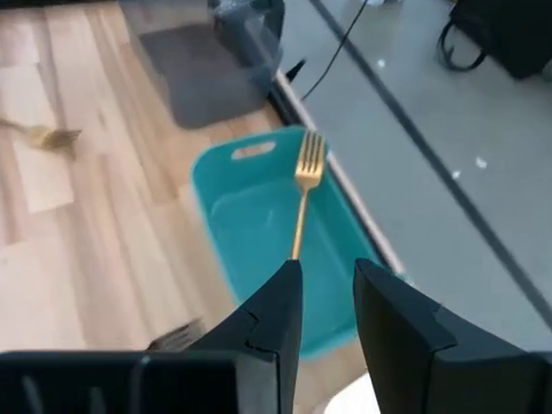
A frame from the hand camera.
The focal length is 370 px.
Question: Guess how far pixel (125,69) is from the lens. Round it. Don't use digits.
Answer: Forty-eight centimetres.

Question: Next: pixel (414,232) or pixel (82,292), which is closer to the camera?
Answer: Pixel (82,292).

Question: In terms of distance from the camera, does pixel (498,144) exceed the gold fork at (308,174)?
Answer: Yes.

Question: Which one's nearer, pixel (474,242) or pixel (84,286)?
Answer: Pixel (84,286).

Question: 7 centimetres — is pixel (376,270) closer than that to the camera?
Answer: No.

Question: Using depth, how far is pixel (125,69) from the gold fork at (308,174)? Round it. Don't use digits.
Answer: Twenty-nine centimetres.

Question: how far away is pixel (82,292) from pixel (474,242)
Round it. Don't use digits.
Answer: One hundred forty-six centimetres.

